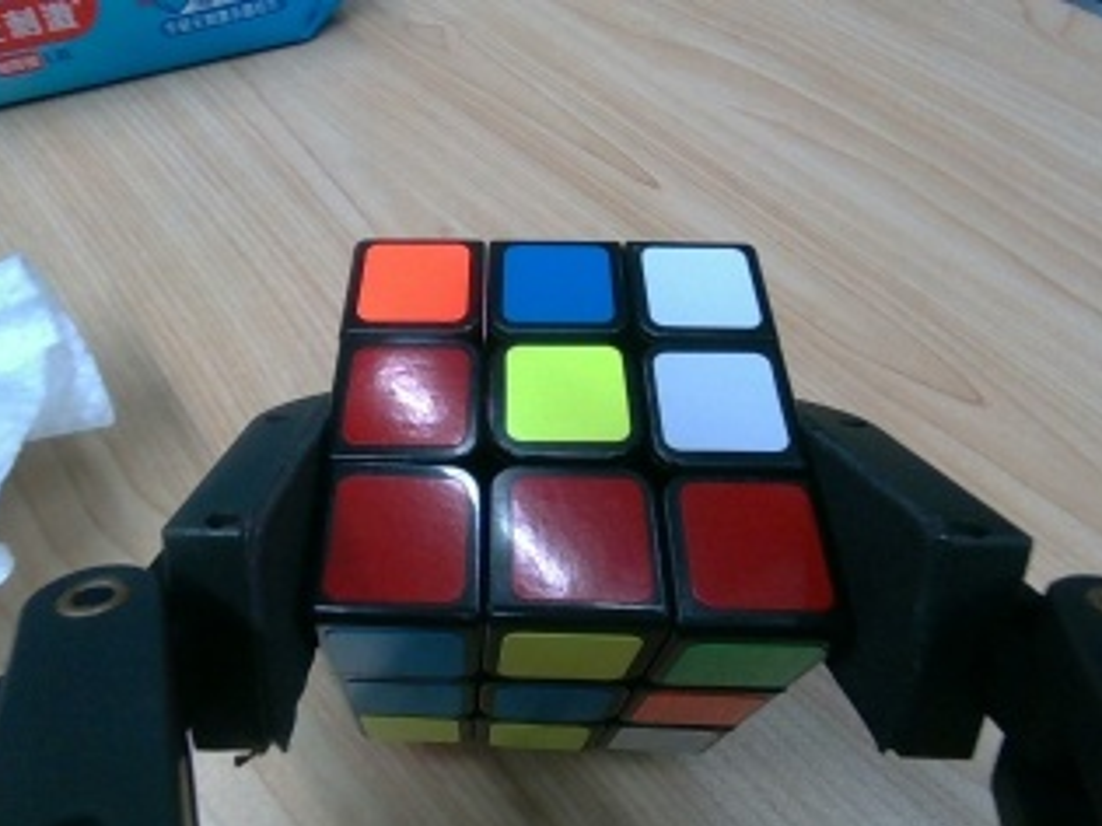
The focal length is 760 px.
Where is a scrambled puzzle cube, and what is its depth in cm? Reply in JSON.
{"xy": [575, 593], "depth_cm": 7.0}
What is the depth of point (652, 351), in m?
0.09
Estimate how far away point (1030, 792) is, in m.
0.06
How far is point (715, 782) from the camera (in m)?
0.13
